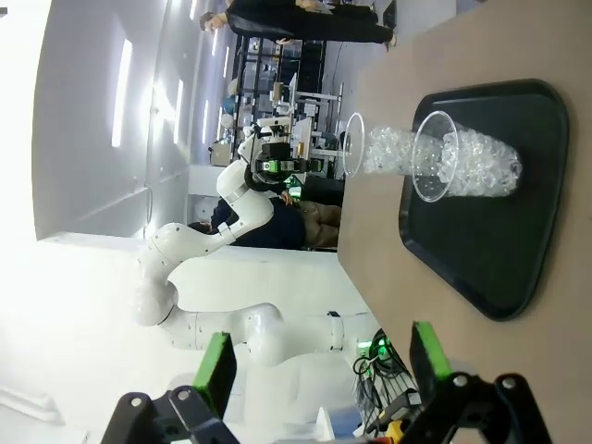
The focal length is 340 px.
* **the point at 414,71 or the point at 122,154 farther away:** the point at 122,154
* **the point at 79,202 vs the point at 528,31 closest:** the point at 528,31
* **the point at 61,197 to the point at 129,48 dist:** 182 cm
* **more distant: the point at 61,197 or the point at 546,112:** the point at 61,197
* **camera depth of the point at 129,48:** 284 cm
